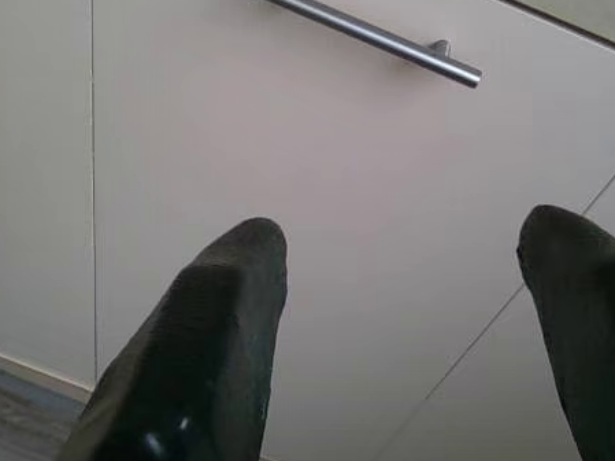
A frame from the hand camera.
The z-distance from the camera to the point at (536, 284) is 10 centimetres.
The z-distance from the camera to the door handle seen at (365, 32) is 33 centimetres.
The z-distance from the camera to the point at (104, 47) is 43 centimetres.
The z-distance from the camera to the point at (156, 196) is 52 centimetres.
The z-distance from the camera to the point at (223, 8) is 37 centimetres.
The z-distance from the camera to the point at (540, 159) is 38 centimetres.
